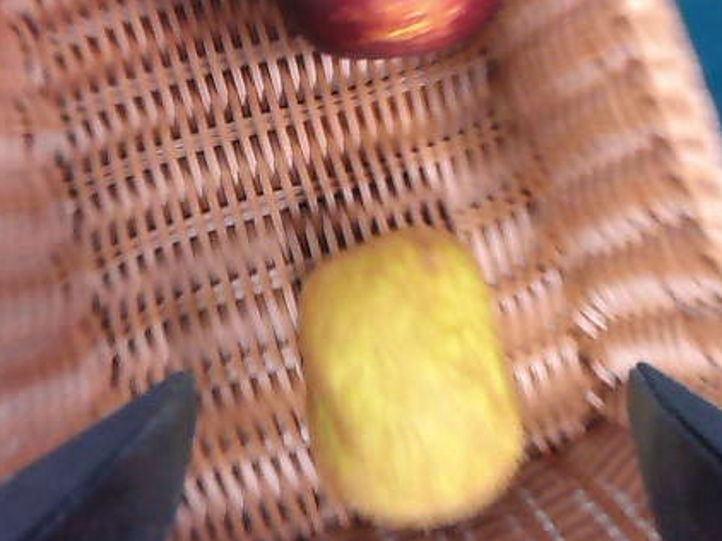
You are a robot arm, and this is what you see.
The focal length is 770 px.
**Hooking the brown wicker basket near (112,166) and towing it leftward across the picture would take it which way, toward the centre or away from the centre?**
Away from the centre.

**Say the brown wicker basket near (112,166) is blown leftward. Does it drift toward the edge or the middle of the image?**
The edge.

